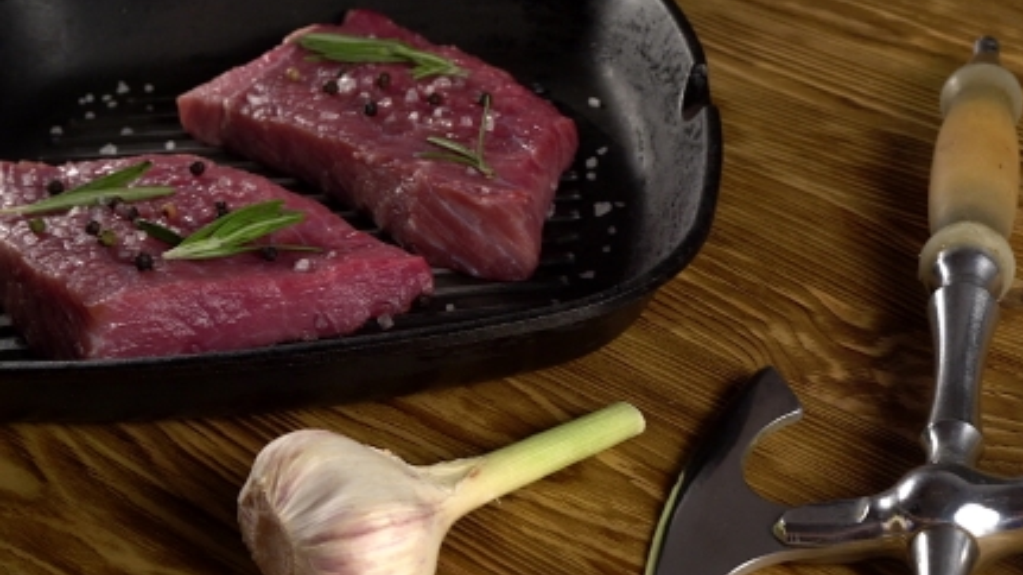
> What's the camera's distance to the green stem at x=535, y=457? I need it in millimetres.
704 millimetres.
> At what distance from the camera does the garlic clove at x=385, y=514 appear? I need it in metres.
0.653 metres.
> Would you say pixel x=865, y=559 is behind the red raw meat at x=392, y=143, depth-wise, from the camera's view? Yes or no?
No.
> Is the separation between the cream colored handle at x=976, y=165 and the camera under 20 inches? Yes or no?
No.
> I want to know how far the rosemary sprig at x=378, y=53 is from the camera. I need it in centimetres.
84.7 centimetres.
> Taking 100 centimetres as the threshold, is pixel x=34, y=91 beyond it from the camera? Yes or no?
No.
